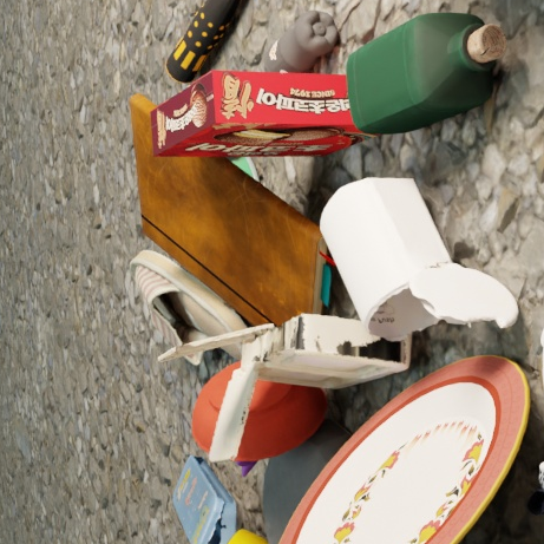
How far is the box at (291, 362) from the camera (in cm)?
83.3
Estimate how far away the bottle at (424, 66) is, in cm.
71.1
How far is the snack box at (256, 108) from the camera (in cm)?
83.1
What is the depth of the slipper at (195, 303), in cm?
114.2
